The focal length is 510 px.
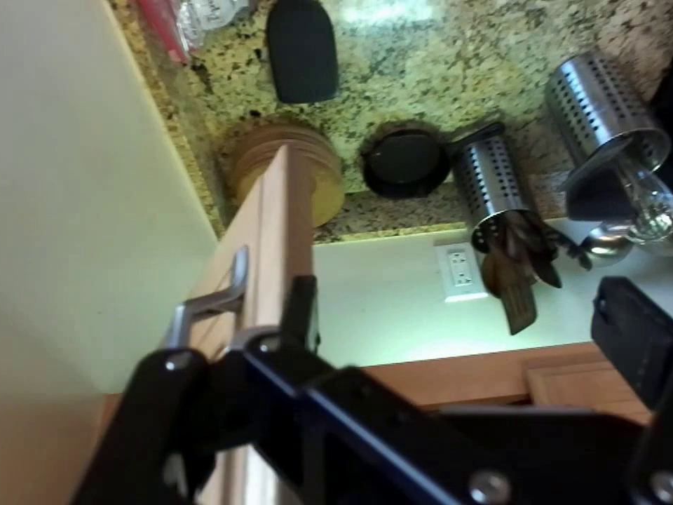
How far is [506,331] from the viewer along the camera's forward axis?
0.839 m

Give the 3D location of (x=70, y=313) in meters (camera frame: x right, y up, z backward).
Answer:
(-0.224, -0.052, -0.448)

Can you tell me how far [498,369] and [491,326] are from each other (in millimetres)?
405

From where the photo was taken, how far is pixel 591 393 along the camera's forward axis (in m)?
0.421

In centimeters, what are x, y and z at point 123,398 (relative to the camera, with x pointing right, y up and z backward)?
(-4.0, -2.7, -9.9)

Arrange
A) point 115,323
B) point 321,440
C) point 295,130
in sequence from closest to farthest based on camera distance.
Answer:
point 321,440, point 115,323, point 295,130

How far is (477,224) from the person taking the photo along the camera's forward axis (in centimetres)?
80.2

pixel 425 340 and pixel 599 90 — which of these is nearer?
pixel 599 90

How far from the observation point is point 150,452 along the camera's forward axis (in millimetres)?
85

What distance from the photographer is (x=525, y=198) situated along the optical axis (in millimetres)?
793

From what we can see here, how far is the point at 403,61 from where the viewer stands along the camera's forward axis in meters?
0.765

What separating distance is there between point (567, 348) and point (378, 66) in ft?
1.639

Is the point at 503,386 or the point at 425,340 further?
the point at 425,340

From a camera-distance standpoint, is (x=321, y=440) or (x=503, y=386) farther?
(x=503, y=386)

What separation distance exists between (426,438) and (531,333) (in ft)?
2.666

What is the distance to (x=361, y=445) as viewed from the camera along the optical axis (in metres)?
0.082

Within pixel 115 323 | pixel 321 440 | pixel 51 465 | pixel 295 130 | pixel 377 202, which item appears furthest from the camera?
pixel 377 202

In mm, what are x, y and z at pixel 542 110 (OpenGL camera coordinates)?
(349, 241, -855)

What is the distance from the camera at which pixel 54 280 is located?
1.408 feet

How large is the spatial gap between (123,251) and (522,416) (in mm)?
530

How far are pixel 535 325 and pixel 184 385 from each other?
819 mm

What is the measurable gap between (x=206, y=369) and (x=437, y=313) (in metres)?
0.783

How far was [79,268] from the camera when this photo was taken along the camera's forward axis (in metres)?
0.467
